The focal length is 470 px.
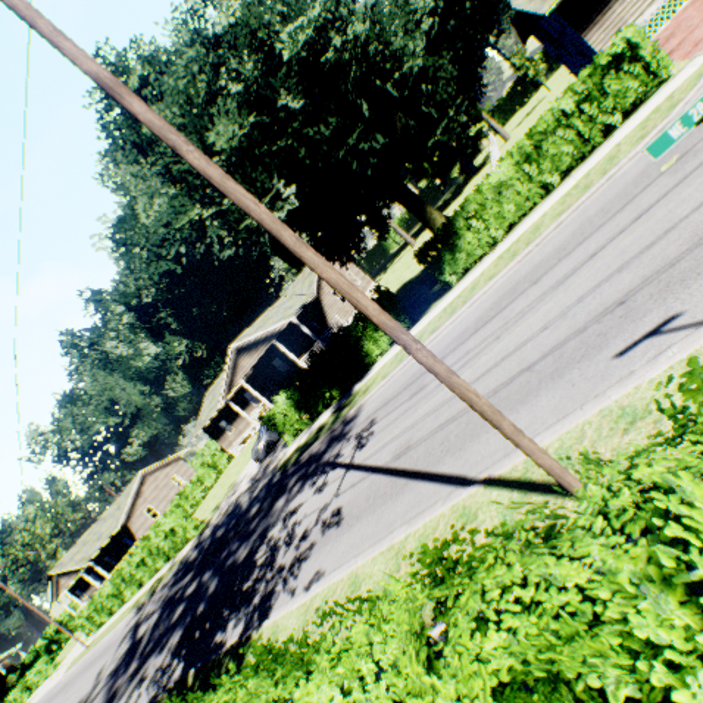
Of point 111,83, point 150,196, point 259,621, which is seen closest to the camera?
point 111,83

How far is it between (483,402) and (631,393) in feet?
7.03

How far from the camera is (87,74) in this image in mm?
4577

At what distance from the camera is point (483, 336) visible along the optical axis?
1219cm

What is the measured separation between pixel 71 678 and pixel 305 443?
27.1 meters

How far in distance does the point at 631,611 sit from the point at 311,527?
38.3ft

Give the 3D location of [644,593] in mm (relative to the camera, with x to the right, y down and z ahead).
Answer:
(1277, 1054, 2116)

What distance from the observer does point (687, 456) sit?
2175 millimetres

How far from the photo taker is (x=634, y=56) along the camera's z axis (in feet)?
47.3

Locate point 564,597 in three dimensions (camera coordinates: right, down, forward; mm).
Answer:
(1032, 1198, 2355)

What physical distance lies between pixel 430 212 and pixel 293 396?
10.9 m

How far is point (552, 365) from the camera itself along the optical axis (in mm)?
8242

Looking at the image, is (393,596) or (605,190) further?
(605,190)

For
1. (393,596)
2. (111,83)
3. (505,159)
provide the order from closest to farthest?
1. (393,596)
2. (111,83)
3. (505,159)

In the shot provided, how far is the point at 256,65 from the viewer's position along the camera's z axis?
14.2 meters

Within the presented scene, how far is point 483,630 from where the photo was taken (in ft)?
8.71

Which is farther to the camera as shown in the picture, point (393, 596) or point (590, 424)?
point (590, 424)

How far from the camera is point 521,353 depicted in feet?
31.4

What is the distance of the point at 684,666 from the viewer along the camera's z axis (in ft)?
5.72

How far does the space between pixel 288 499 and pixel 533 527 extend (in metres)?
14.9

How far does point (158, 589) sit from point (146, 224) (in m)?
36.9

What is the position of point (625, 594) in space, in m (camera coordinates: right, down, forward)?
(1.17, 1.04, 2.07)

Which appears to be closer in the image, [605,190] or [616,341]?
[616,341]
